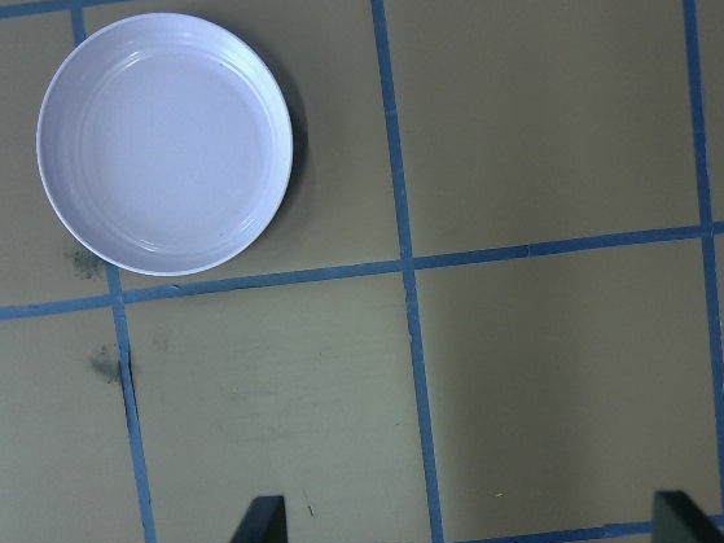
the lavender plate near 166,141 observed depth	47.6 cm
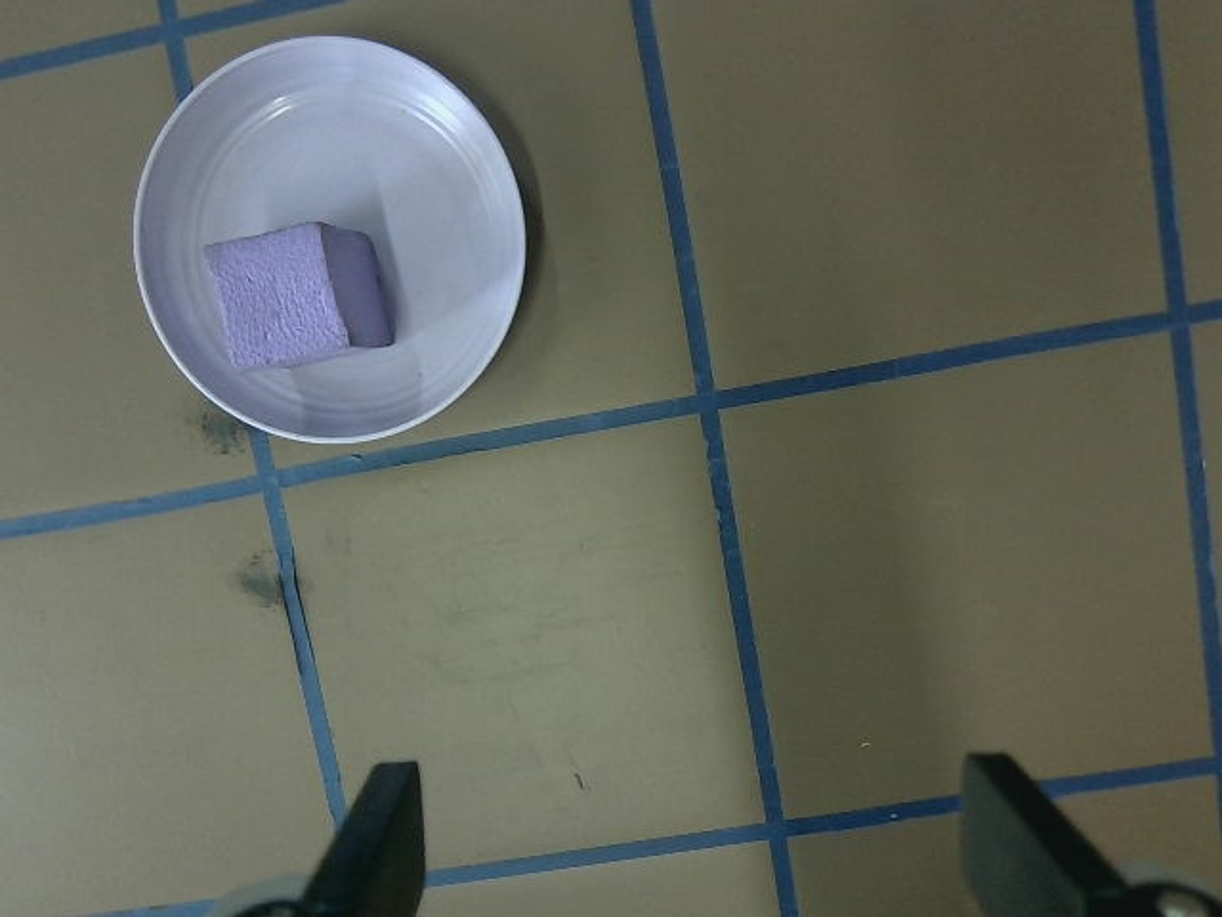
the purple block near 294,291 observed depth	40.0 cm
